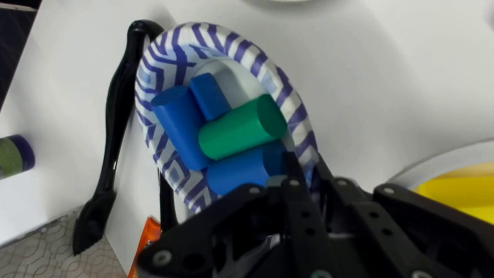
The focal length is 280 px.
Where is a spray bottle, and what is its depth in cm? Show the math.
Location: (13, 154)
Endpoints: (17, 134), (17, 173)
Size in pixels = 173 - 134 = 39 px
Physical size ~ 5.3 cm
Distance = focal length * physical size / size in pixels = 280 * 5.3 / 39 = 38.1 cm
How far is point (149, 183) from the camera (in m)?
0.299
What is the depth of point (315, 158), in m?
0.151
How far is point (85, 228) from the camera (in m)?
0.322
